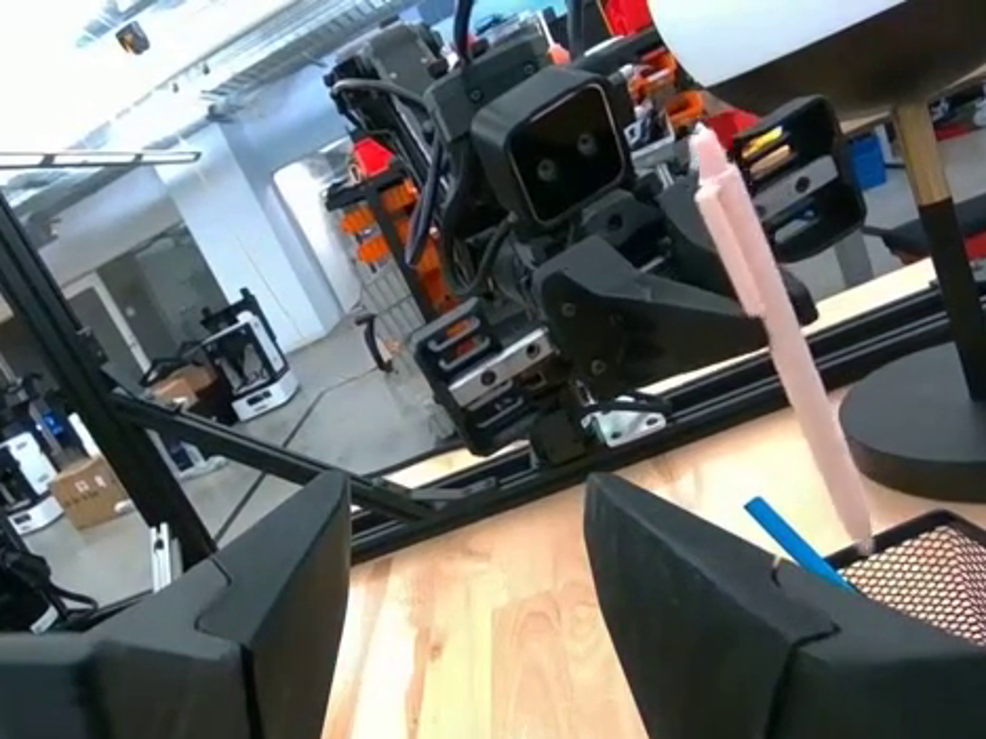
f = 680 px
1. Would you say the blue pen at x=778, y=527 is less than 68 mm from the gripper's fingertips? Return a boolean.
False
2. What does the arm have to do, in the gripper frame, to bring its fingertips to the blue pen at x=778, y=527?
Right 117 mm / down 70 mm / forward 100 mm
